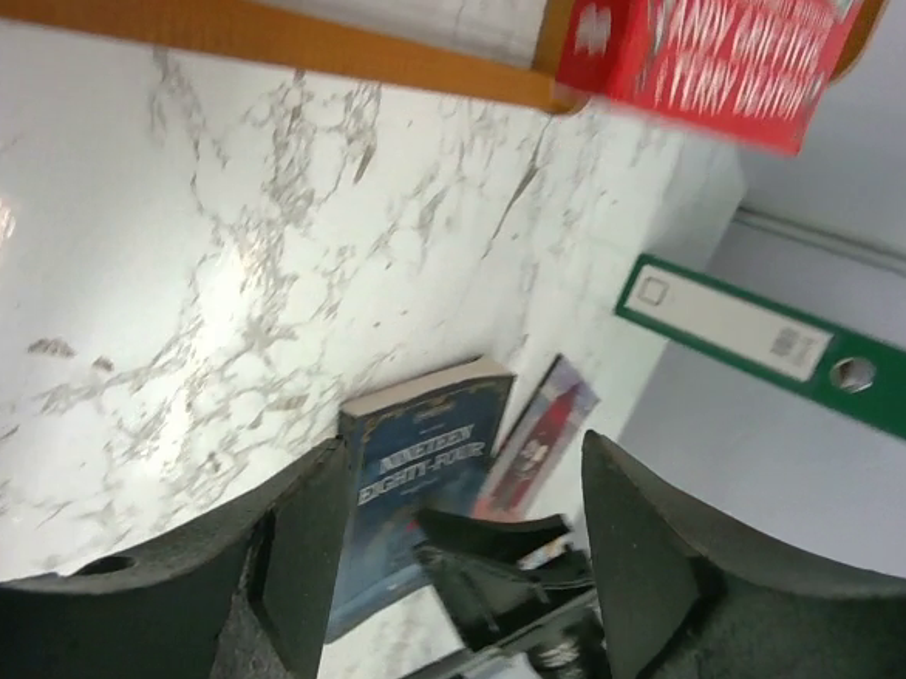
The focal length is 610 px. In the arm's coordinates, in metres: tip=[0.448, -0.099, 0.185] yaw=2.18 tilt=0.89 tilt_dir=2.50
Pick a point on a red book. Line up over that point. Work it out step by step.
Red book: pixel (732, 68)
Spot straight below the gripper: (135, 255)
Offset right in the image ~ 0.100 m
Offset up in the image ~ 0.074 m
Image right, in the arm's axes = (cos(yaw), sin(yaw)) = (cos(2.18), sin(2.18)) = (-0.572, 0.820)
Image up, in the arm's axes = (-sin(yaw), cos(yaw)) = (-0.820, -0.572)
Move = offset right * image right + offset up * image up = 0.100 * (-0.572, 0.820) + 0.074 * (-0.820, -0.572) = (-0.118, 0.040) m
Goal = tip + move = (0.448, -0.099) + (-0.118, 0.040) = (0.330, -0.059) m
Distance to move = sqrt((-0.118)**2 + 0.040**2) = 0.125 m
Lined up to begin with (within 0.02 m)? 0.125 >= 0.02, so no
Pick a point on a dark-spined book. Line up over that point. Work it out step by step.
Dark-spined book: pixel (419, 436)
Spot straight below the gripper: (135, 255)
Offset right in the image ~ 0.137 m
Offset up in the image ~ -0.185 m
Image right, in the arm's axes = (cos(yaw), sin(yaw)) = (cos(2.18), sin(2.18)) = (-0.572, 0.820)
Image up, in the arm's axes = (-sin(yaw), cos(yaw)) = (-0.820, -0.572)
Move = offset right * image right + offset up * image up = 0.137 * (-0.572, 0.820) + (-0.185) * (-0.820, -0.572) = (0.073, 0.218) m
Goal = tip + move = (0.448, -0.099) + (0.073, 0.218) = (0.521, 0.119) m
Distance to move = sqrt(0.073**2 + 0.218**2) = 0.230 m
Lined up to begin with (within 0.02 m)? 0.230 >= 0.02, so no
